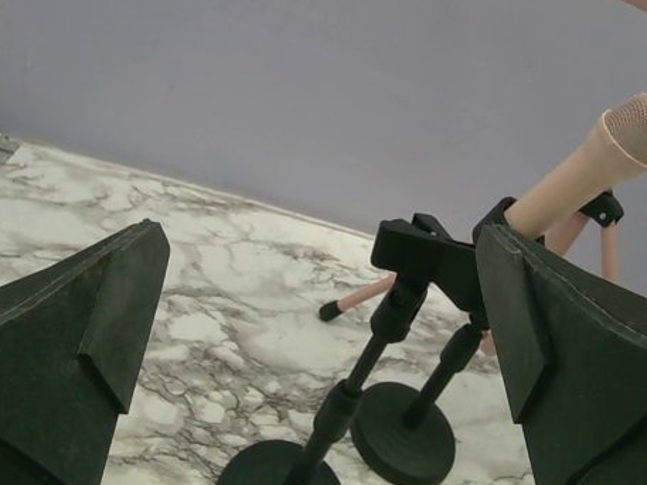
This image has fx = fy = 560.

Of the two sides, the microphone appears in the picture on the right.
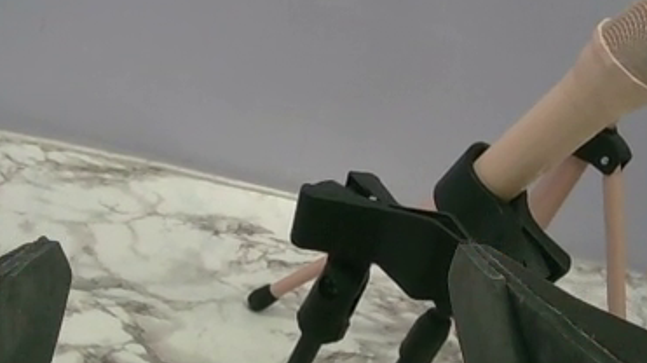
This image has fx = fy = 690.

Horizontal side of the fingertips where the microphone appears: right
